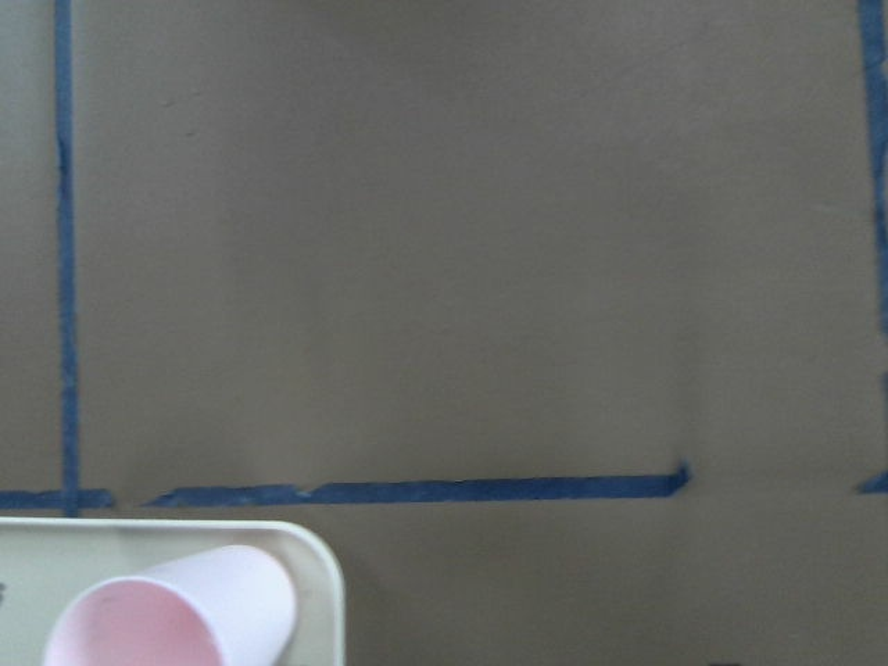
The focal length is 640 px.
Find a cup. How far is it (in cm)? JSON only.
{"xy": [217, 607], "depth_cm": 24.5}
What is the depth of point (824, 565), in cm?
27.6
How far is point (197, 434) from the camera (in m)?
0.329
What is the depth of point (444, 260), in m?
0.311
